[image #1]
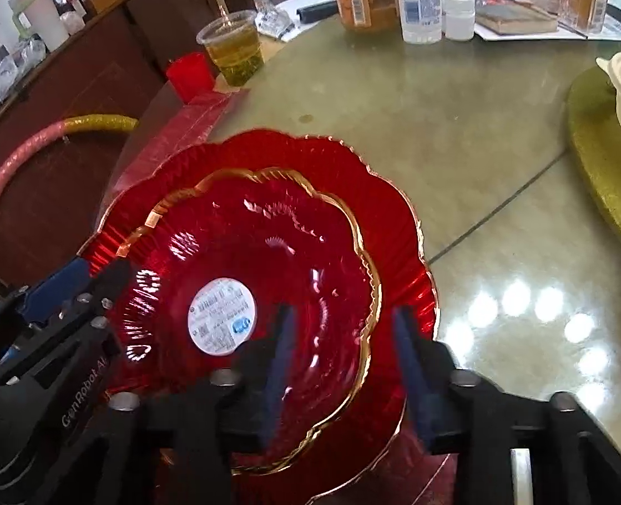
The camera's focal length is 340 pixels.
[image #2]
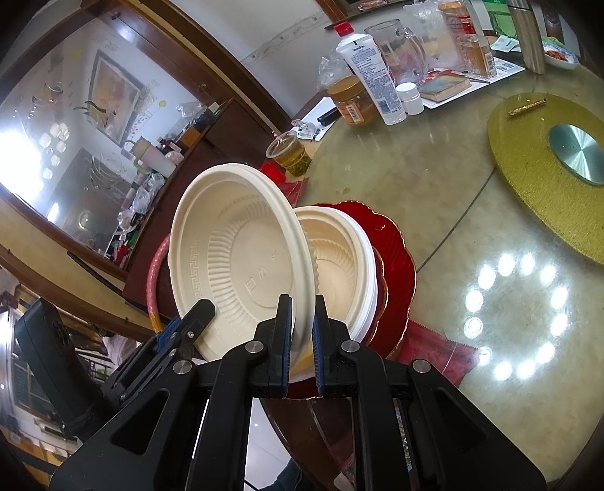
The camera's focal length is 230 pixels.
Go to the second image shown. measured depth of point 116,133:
80.8 cm
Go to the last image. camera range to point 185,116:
105.0 cm
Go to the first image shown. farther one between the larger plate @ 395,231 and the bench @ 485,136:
The bench
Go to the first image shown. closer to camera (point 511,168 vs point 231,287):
Point 231,287
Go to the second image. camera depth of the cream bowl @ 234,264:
19.3 cm
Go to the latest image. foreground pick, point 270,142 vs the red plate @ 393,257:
The red plate @ 393,257
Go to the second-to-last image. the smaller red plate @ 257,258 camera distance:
19.3 cm
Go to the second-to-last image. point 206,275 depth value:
19.8 cm
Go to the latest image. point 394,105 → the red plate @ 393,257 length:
27.3 cm
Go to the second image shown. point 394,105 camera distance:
30.2 cm
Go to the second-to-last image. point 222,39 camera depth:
31.9 cm
